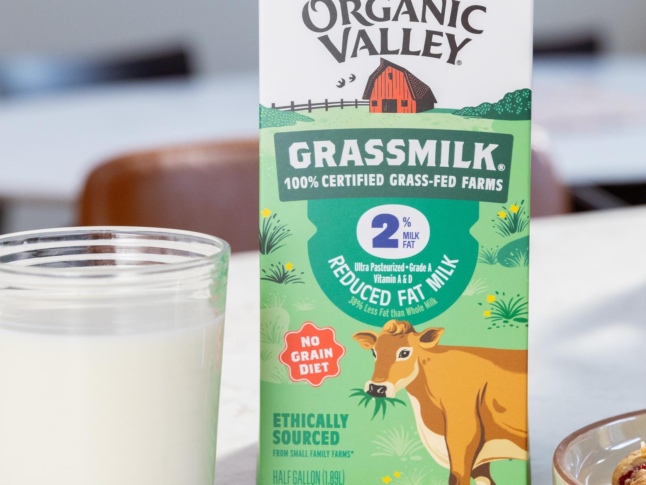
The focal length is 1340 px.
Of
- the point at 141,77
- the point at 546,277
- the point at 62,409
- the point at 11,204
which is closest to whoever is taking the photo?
the point at 62,409

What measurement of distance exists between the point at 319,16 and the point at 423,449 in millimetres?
184

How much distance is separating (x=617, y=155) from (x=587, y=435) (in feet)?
4.83

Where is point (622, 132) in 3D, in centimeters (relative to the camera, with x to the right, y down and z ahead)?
(50, -18, 220)

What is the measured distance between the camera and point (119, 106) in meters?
2.54

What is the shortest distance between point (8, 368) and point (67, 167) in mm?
1452

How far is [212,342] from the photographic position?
525 mm

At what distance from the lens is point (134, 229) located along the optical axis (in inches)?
22.2

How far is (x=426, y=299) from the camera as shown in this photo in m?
0.55

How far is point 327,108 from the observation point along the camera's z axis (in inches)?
21.2

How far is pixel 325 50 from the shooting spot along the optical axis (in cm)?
53

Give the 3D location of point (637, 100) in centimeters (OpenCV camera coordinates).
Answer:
(58, -26, 244)

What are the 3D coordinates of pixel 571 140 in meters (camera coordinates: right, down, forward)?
(0.40, -0.16, 2.12)

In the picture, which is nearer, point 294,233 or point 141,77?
point 294,233

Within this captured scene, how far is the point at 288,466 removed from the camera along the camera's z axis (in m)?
0.57

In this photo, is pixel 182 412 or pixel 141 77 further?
pixel 141 77

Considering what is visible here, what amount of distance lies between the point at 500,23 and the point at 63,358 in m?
0.21

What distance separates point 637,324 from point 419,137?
382mm

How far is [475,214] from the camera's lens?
21.3 inches

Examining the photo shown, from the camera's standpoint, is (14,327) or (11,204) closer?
(14,327)

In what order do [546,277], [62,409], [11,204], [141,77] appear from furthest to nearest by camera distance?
[141,77] → [11,204] → [546,277] → [62,409]

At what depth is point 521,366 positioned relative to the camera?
0.55 m

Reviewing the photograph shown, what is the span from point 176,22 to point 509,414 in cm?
355
